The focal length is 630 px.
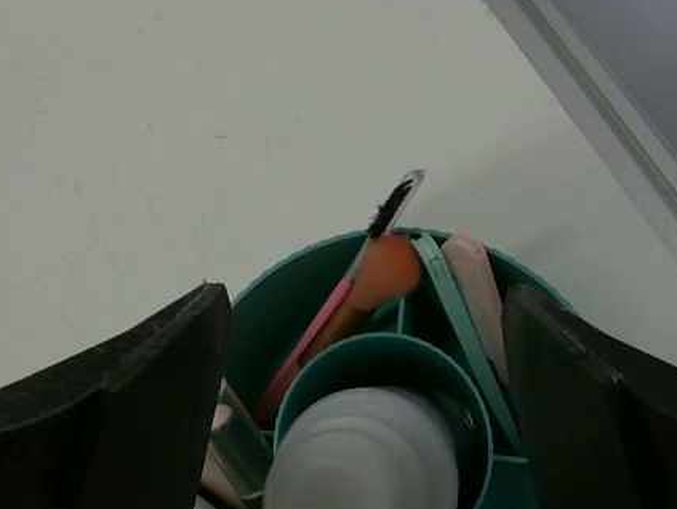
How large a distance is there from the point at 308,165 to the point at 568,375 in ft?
0.850

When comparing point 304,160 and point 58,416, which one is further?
point 304,160

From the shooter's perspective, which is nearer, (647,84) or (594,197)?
(594,197)

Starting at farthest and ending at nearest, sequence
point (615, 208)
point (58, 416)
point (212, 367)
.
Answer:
point (615, 208), point (212, 367), point (58, 416)

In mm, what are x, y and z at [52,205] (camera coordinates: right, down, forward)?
(-165, -29, 367)

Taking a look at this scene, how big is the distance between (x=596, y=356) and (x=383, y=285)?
12.1 cm

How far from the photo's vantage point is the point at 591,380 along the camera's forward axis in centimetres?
9.2

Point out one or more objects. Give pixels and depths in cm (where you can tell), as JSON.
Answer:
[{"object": "orange-brown stick", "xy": [388, 274], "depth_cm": 21.4}, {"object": "teal stick", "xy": [453, 300], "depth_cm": 21.7}, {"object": "metal rail", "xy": [608, 116], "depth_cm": 34.8}, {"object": "small whitish bottle", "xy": [359, 485]}, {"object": "round teal tub", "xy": [252, 317], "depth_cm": 23.5}]

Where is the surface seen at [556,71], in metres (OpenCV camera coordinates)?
(0.128, -0.107, 0.358)

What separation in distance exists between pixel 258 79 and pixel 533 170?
0.169m

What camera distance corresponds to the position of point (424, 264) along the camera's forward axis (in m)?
0.215

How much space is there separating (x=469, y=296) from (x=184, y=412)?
0.123 meters

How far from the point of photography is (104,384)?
3.50 inches

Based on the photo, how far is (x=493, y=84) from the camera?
13.53 inches

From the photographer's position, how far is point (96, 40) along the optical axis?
40.5 centimetres

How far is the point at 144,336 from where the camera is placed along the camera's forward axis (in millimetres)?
110

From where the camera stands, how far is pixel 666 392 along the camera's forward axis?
0.081 m

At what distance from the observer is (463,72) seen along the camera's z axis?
0.350 meters
